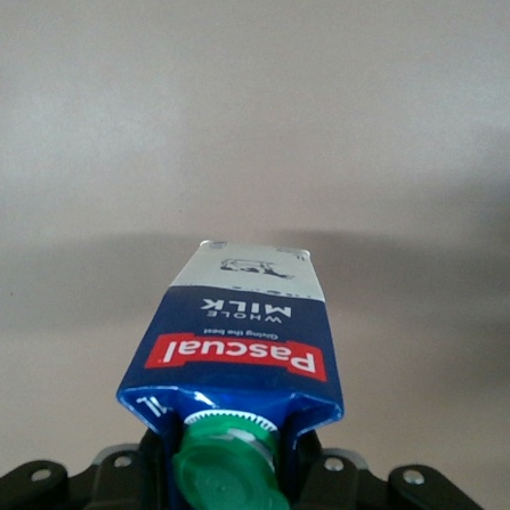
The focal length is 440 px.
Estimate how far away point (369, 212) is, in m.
0.451
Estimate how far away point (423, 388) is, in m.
0.502
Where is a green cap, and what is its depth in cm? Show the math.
Position in the image: (221, 464)
Endpoints: (179, 451), (277, 488)
Size in the image = √((277 − 179)² + (488 − 451)²) = 105 px
Physical size ≈ 2.9 cm
Distance from the camera = focal length × physical size / size in the image = 440 × 2.9 / 105 = 12.2 cm
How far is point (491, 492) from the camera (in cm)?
54.0
